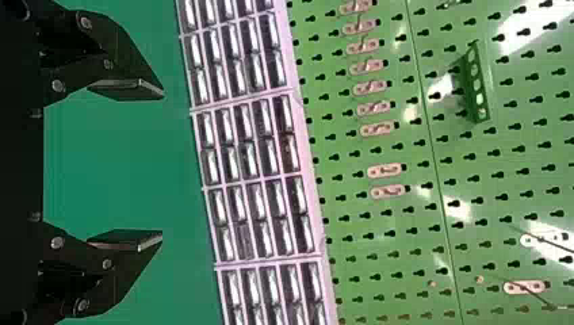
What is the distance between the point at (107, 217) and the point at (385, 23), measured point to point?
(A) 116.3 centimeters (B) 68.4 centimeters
(B) 68.4 centimeters
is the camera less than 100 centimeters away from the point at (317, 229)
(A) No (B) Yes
(B) Yes
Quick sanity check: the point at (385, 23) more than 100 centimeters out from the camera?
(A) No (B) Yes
(A) No
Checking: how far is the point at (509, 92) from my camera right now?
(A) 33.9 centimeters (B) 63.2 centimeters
(B) 63.2 centimeters
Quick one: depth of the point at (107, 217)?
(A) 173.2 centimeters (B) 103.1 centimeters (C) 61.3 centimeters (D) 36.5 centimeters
(D) 36.5 centimeters
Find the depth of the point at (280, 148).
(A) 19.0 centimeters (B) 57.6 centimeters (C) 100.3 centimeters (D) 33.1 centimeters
(B) 57.6 centimeters
